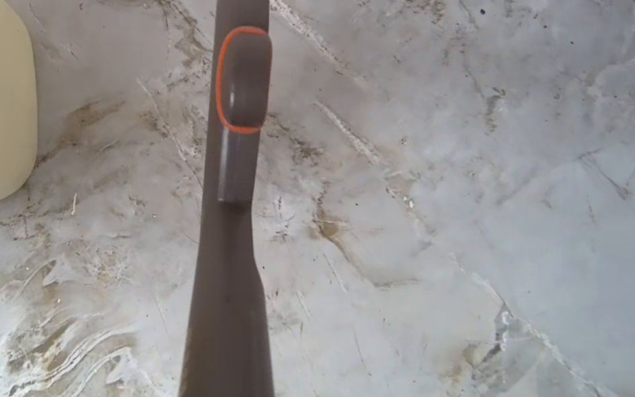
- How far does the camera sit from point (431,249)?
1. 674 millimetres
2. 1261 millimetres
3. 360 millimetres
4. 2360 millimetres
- 3
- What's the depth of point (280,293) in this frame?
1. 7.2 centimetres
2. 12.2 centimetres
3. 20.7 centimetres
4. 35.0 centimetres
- 4
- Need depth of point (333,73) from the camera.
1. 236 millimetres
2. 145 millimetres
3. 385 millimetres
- 3
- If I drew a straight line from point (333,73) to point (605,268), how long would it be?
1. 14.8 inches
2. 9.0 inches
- 2
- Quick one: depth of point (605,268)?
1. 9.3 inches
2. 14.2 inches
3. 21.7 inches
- 2
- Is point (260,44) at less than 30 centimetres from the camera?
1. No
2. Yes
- 2
